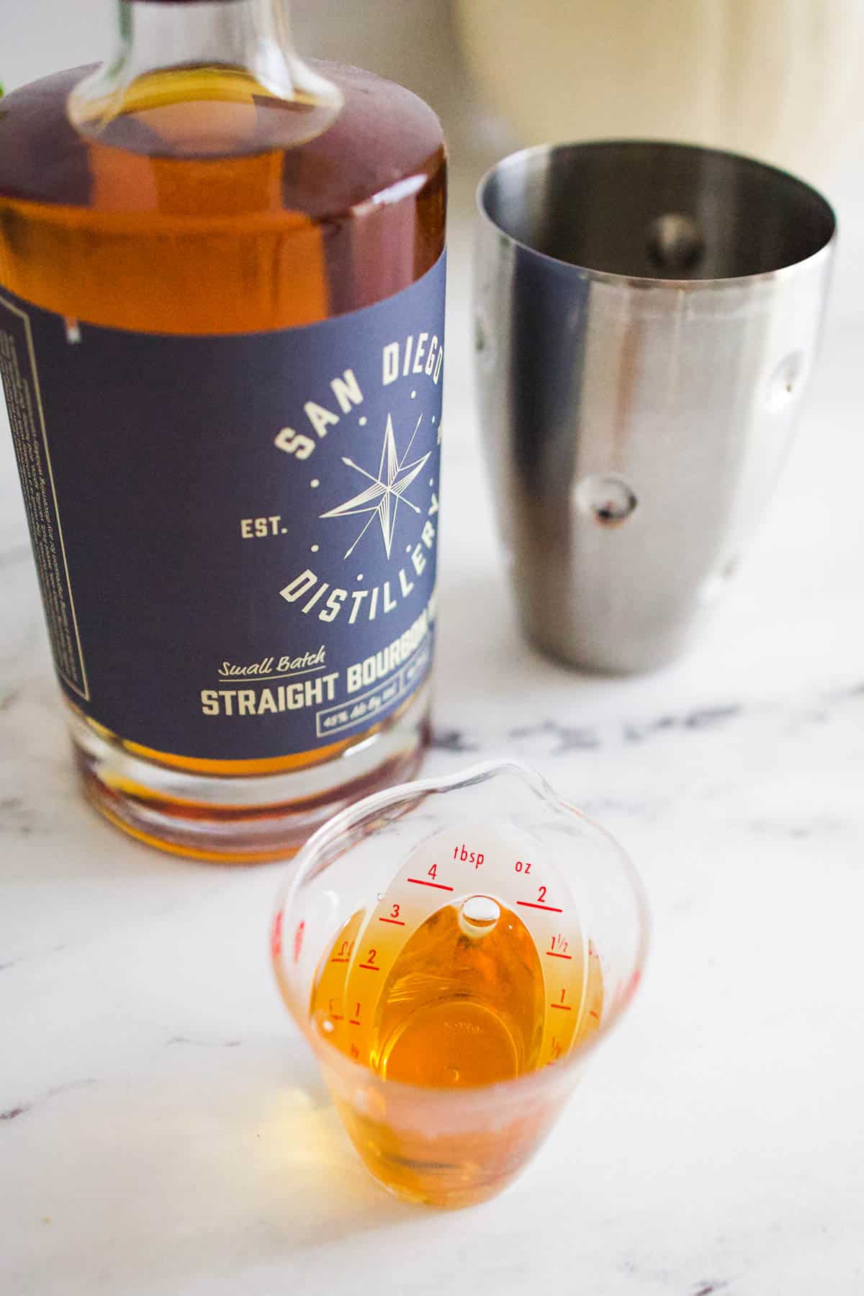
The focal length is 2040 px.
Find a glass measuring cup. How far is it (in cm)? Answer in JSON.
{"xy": [457, 972], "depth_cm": 37.5}
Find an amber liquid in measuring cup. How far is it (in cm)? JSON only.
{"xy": [452, 1042], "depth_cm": 36.4}
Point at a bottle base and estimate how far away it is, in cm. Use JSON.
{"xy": [241, 797], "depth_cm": 40.2}
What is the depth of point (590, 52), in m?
0.463
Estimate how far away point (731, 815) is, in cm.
42.2
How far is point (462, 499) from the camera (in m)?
0.520
